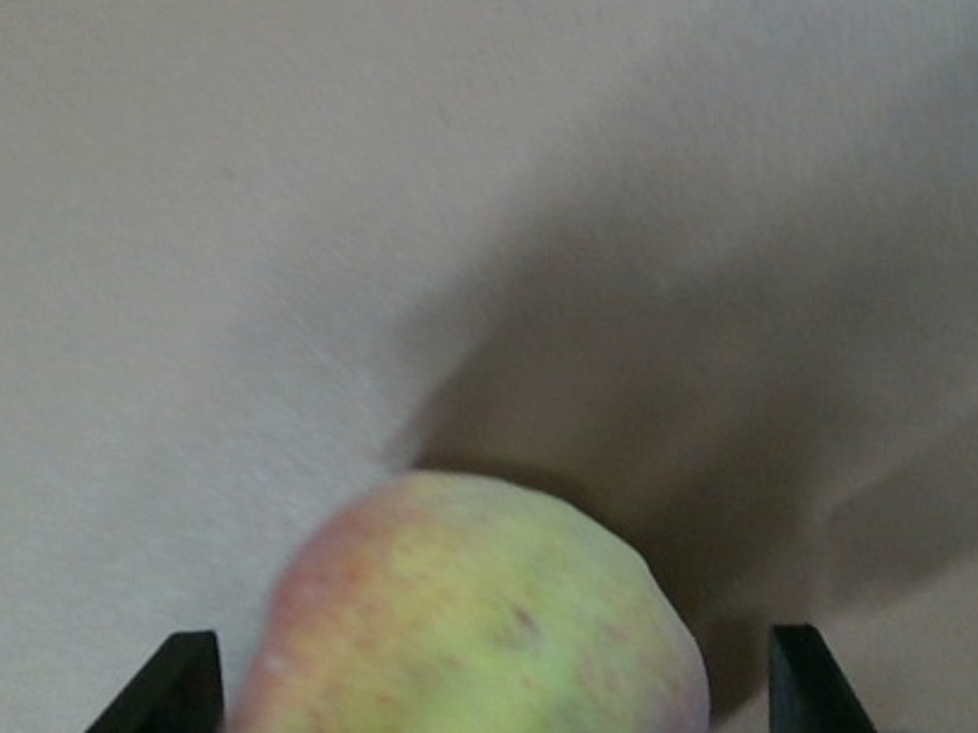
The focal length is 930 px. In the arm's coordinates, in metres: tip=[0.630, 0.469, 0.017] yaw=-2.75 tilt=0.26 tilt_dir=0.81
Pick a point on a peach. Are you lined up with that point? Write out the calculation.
Peach: pixel (474, 693)
Spot straight below the gripper: (497, 645)
Error right in the image ~ 0.008 m (as if seen from straight overhead; perspective puts the point's pixel left of the landing spot)
Error up in the image ~ 0.016 m (as if seen from straight overhead; perspective puts the point's pixel below the landing spot)
Image right, in the arm's axes = (cos(yaw), sin(yaw)) = (cos(-2.75), sin(-2.75)) = (-0.924, -0.382)
Image up, in the arm's axes = (-sin(yaw), cos(yaw)) = (0.382, -0.924)
Move = error right * image right + error up * image up = 0.008 * (-0.924, -0.382) + 0.016 * (0.382, -0.924) = (-0.001, -0.018) m
Target = tip + move = (0.630, 0.469) + (-0.001, -0.018) = (0.629, 0.451) m
Length of the move = sqrt((-0.001)**2 + (-0.018)**2) = 0.018 m
Lined up (within 0.02 m)? 0.018 < 0.02, so yes
